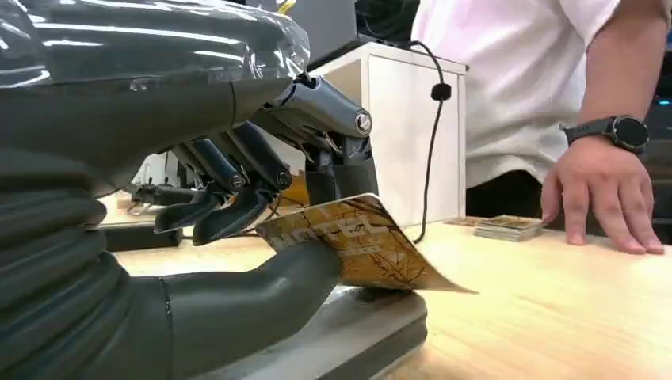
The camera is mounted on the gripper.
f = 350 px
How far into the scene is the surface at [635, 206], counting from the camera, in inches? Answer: 14.0 in, roughly.
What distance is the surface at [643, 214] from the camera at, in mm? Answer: Depth: 353 mm.
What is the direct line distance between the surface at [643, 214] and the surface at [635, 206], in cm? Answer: 1.0 cm or so.
